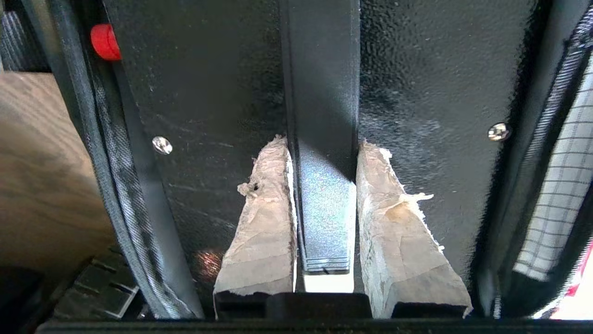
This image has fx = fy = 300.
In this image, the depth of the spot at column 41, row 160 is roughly 322 mm.
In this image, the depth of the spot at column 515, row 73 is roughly 133 mm.
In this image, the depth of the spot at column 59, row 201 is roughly 347 mm.
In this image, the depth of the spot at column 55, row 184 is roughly 337 mm.
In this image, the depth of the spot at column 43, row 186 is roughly 339 mm.
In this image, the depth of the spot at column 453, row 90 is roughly 141 mm.
